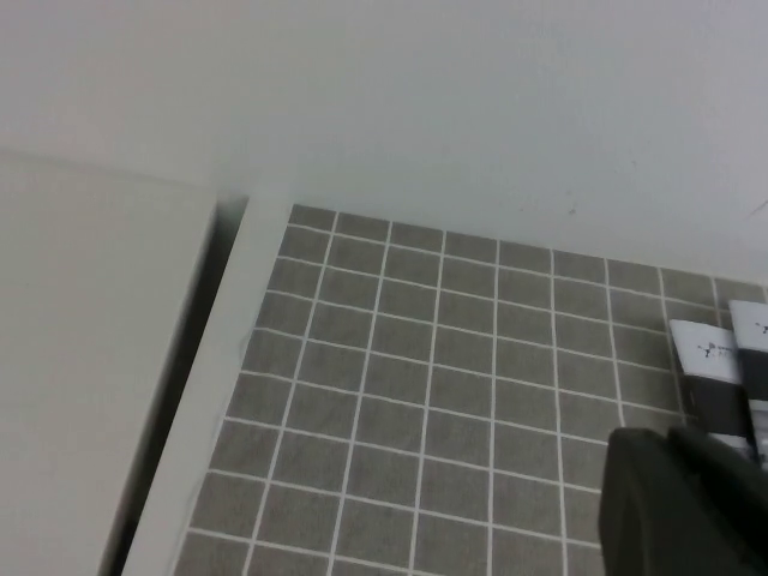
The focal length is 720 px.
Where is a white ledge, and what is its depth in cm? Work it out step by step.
Location: (228, 359)
Endpoints: (188, 380), (232, 394)
Size in pixels = √((232 - 188)² + (394 - 380)²) = 46 px
Actual size ≈ 3.5 cm
Distance from the camera = focal length × actual size / size in pixels = 720 × 3.5 / 46 = 54.8 cm
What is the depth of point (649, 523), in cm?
8.4
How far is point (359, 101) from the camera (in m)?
0.59
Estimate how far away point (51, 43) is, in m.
0.58
